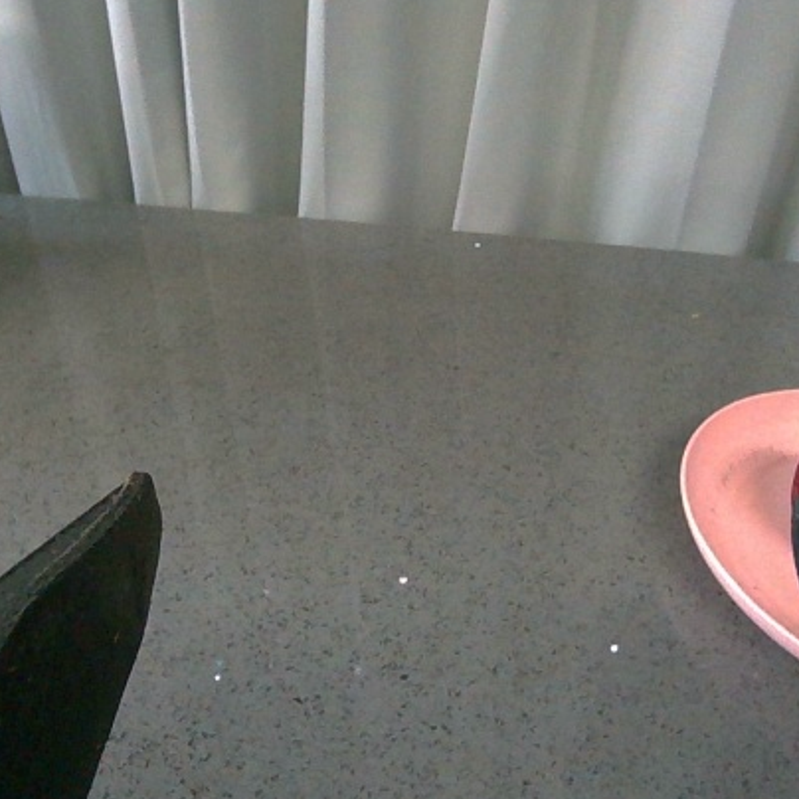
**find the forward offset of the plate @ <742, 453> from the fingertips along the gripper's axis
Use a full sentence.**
For the fingertips to be even with the plate @ <742, 453>, the arm must advance 287 mm.

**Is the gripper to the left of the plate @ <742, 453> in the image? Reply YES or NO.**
YES

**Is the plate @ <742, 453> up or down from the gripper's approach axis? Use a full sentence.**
For pointing at the plate @ <742, 453>, the required vertical shift in the gripper frame is down.

